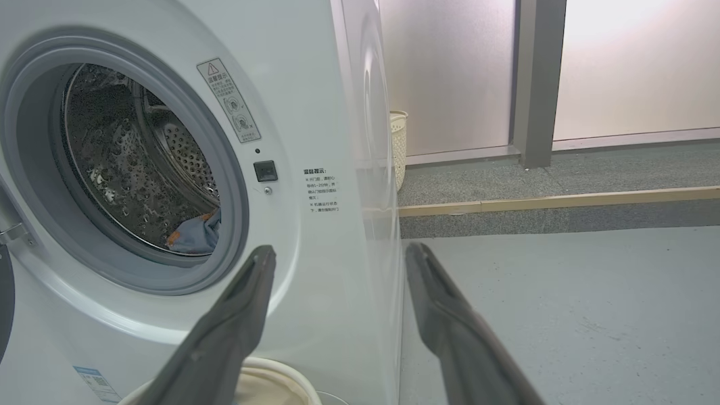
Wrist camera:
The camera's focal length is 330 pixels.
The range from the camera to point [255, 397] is 47.2 cm.
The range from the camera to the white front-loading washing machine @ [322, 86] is 28.3 cm.
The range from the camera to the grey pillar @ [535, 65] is 102.3 cm.
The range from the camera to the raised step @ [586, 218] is 96.4 cm.
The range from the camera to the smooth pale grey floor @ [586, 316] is 71.5 cm.
